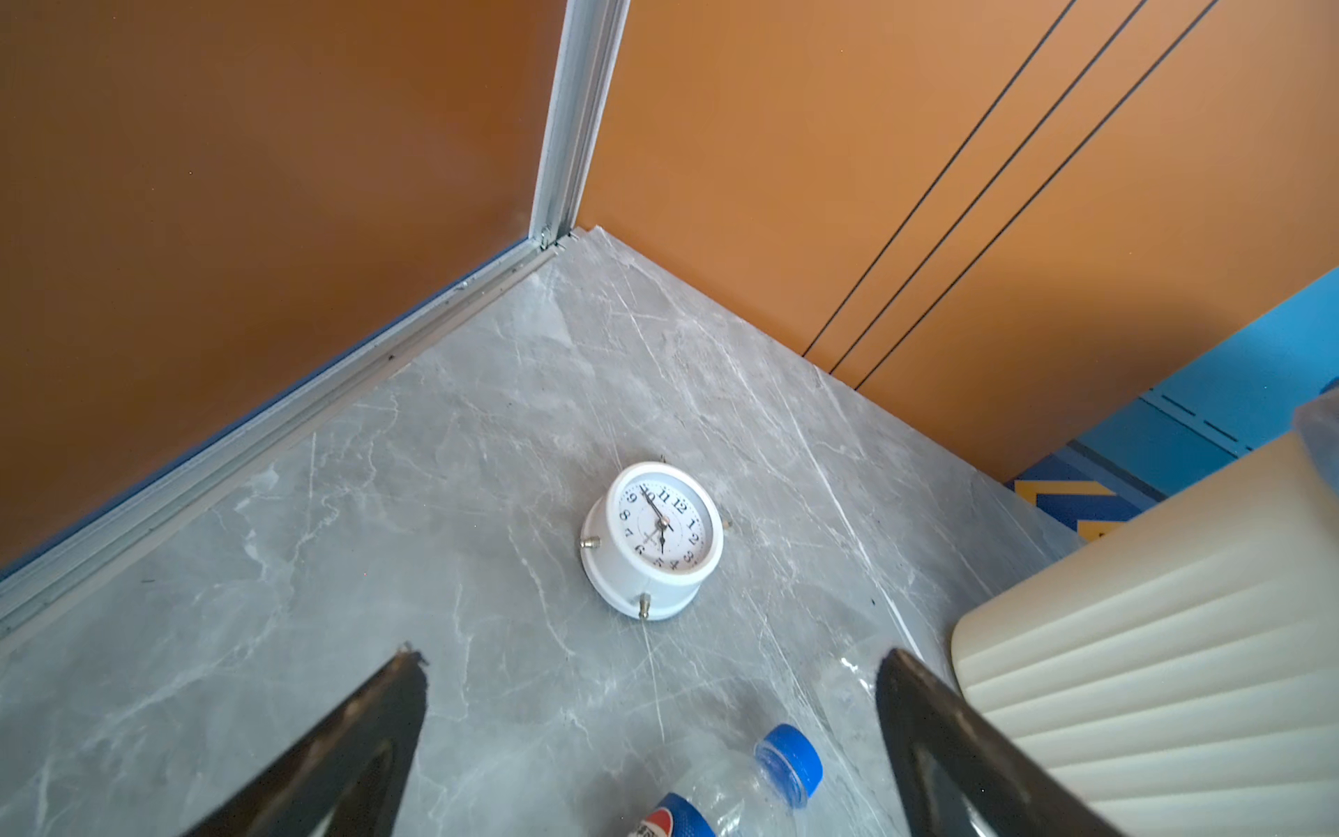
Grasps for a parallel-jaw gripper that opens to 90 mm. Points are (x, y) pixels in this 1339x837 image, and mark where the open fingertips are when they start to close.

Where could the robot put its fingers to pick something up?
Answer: [[800, 684], [875, 713]]

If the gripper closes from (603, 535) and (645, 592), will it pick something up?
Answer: No

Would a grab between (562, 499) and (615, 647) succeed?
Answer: No

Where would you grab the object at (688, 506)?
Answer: [[595, 497], [692, 608]]

